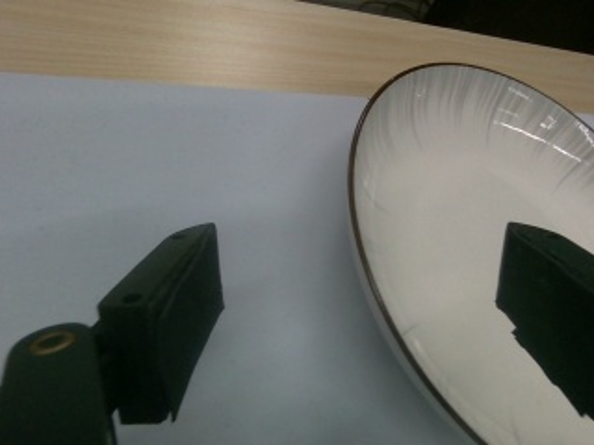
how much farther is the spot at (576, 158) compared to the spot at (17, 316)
approx. 9.1 centimeters
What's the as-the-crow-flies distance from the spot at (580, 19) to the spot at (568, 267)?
approx. 123.9 centimeters
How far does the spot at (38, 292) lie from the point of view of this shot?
approx. 11.5 centimeters
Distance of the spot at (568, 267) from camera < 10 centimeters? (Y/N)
Y
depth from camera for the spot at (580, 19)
approx. 97.3 centimeters
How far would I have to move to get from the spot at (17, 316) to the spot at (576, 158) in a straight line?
approx. 24.6 centimeters
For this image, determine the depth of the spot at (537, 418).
approx. 14.6 centimeters
